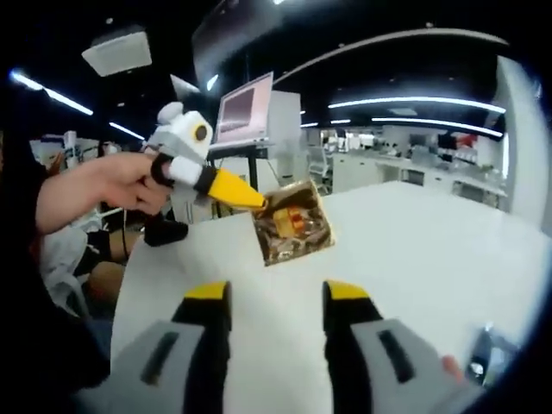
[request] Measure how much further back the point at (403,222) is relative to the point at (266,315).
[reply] about 0.19m
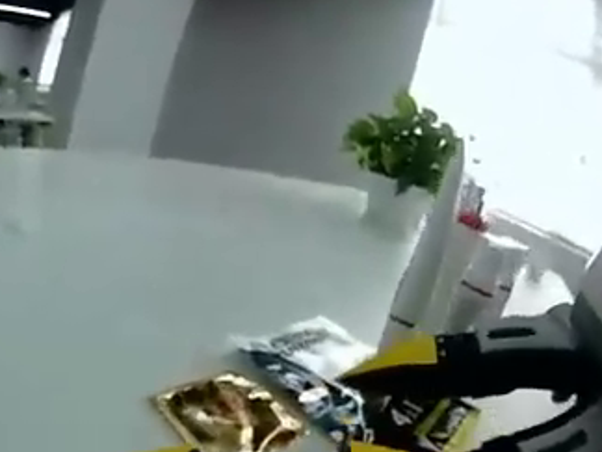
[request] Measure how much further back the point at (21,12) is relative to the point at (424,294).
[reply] about 3.82m
